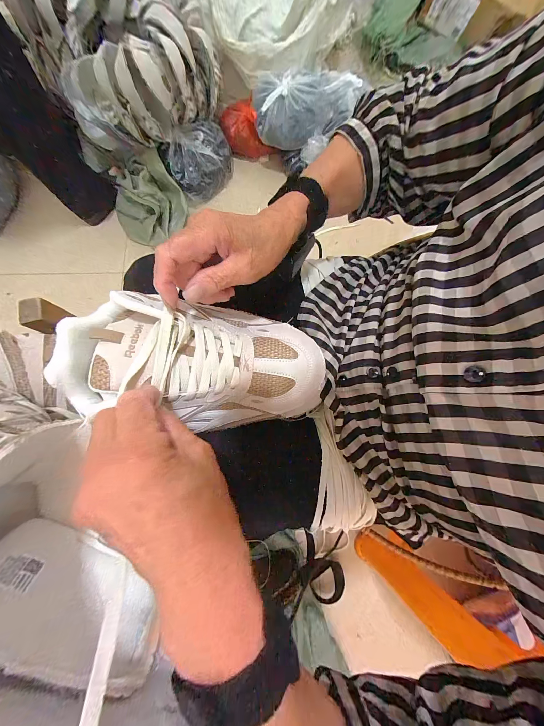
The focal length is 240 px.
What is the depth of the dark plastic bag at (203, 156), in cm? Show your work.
Edge pixels: (200, 120), (200, 204)
True size ≈ 27.6 cm
Size in the image = 204 - 120 = 84 px
Distance = focal length · true size / size in the image = 240 · 27.6 / 84 = 78.9 cm
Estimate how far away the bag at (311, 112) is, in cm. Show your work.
Edge pixels: (252, 92), (364, 92)
True size ≈ 34.9 cm
Size in the image = 364 - 252 = 112 px
Distance = focal length · true size / size in the image = 240 · 34.9 / 112 = 74.8 cm
